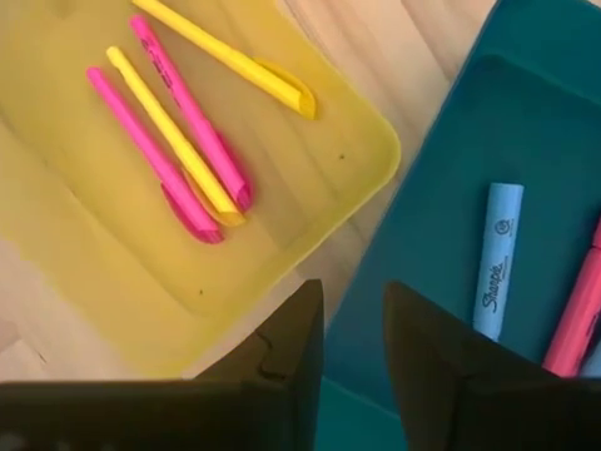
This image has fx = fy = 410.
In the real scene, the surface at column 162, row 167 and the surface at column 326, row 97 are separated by 11.4 centimetres, point to point.
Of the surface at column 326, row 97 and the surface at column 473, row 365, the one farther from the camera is the surface at column 326, row 97.
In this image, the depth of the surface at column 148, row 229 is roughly 28.2 centimetres.
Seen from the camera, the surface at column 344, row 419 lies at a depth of 26.0 centimetres.
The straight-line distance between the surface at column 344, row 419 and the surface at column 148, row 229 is 18.2 centimetres.
